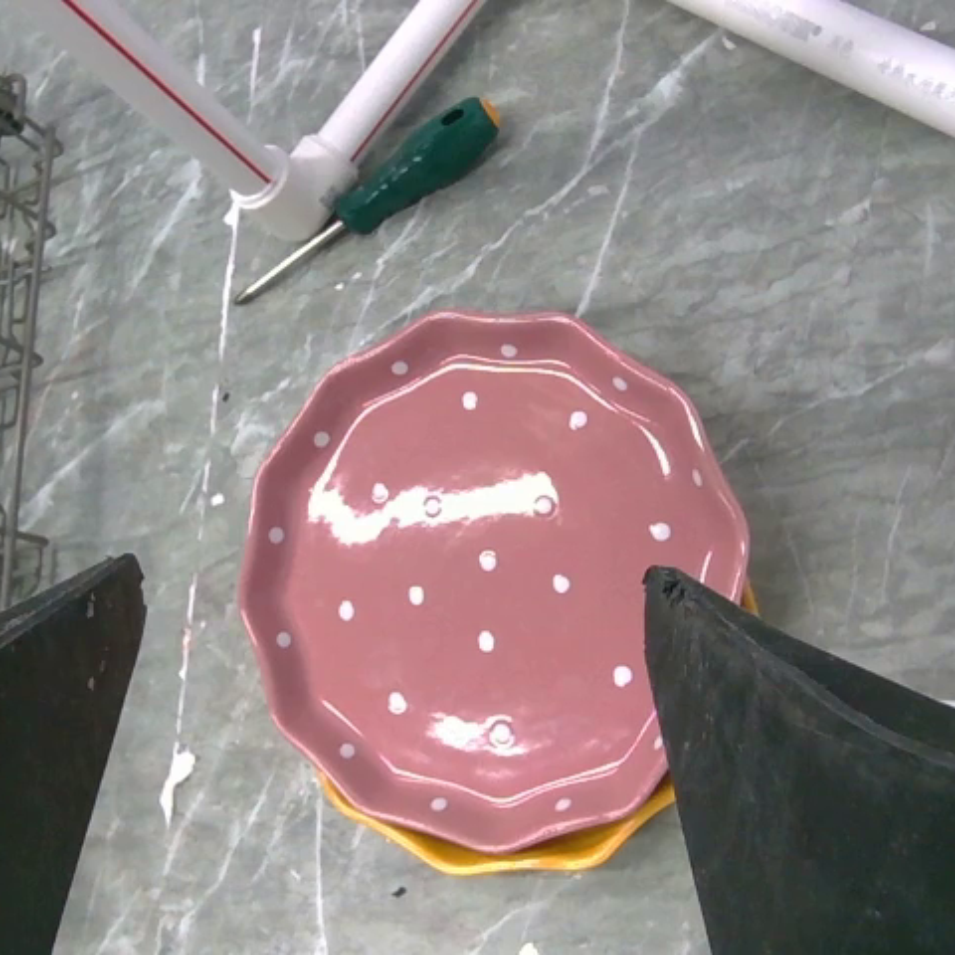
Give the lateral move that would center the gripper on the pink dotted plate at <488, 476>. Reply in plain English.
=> The off-center distance of the pink dotted plate at <488, 476> from the gripper centerline is 32 mm to the right.
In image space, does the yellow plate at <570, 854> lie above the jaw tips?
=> No.
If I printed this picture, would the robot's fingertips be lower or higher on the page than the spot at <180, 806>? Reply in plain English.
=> The robot's fingertips are higher in the picture.
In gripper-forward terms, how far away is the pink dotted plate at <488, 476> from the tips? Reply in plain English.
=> Along where the gripper points, the separation between its tips and the pink dotted plate at <488, 476> is 131 mm.
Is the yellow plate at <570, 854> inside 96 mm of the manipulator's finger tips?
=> no
